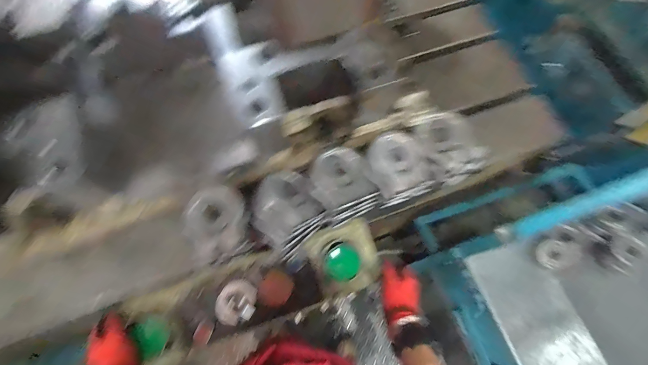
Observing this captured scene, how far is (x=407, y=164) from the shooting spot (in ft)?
2.007

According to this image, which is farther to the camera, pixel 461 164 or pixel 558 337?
pixel 558 337

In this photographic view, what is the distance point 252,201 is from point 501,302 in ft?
2.689

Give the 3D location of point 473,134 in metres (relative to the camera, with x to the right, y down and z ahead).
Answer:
(0.353, -0.113, 0.768)

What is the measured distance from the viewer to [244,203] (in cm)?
58.5

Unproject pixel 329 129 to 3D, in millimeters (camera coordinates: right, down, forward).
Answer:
(11, -108, 658)

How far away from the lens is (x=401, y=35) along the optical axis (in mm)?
760

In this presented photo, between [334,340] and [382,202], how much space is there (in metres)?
0.806

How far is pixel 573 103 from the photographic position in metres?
1.494

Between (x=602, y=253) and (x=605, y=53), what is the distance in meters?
0.898

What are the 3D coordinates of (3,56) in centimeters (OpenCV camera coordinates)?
(-47.2, -18.5, 47.9)

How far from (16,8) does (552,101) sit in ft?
6.311

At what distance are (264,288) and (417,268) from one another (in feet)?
3.379

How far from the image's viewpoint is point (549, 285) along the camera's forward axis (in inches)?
37.75

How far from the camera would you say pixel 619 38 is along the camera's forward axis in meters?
1.299

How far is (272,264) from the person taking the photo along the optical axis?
0.614 metres

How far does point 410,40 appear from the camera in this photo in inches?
30.93

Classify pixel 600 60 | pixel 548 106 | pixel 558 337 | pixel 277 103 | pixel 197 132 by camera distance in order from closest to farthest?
pixel 277 103 < pixel 197 132 < pixel 558 337 < pixel 600 60 < pixel 548 106

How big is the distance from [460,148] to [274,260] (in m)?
0.409

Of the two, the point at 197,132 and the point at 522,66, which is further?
the point at 522,66

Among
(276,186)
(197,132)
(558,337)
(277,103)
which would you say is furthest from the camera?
(558,337)

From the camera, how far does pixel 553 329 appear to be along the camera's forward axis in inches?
37.12

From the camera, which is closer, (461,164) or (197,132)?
(197,132)
